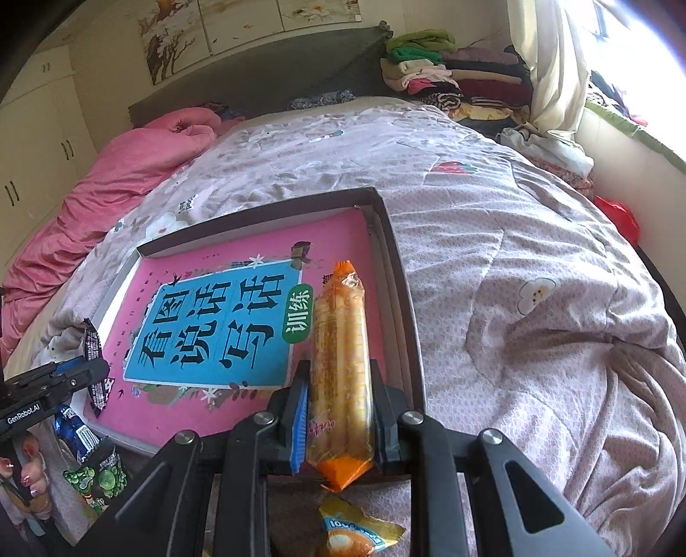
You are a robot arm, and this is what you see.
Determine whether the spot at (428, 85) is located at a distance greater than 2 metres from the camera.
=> nope
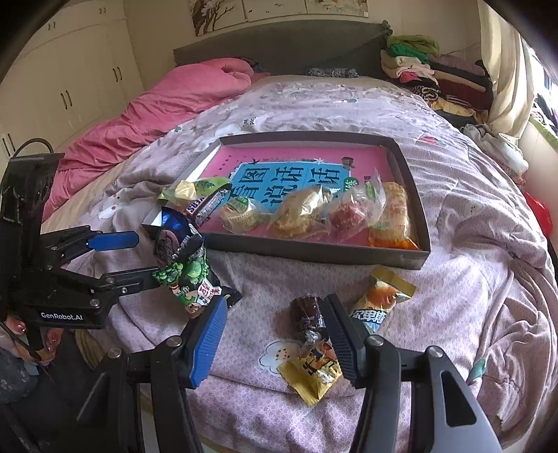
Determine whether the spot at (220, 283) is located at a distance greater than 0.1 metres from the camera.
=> yep
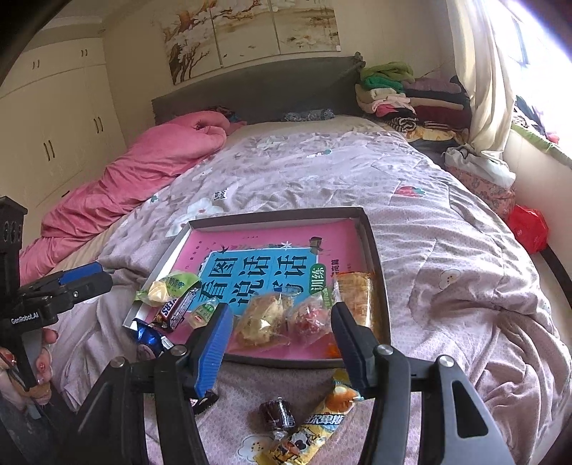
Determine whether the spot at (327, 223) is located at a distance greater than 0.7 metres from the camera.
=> nope
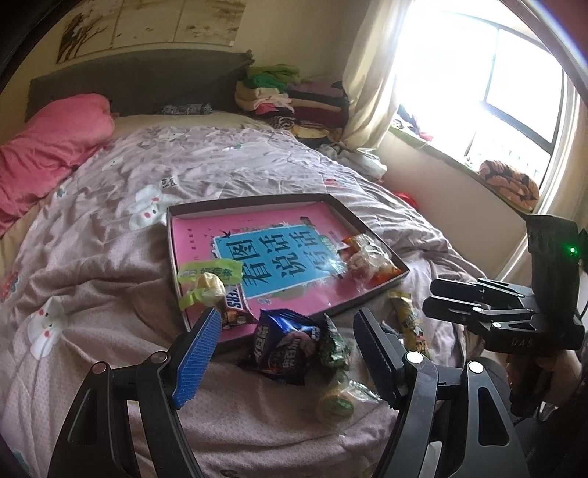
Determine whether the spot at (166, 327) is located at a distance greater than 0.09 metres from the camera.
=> yep
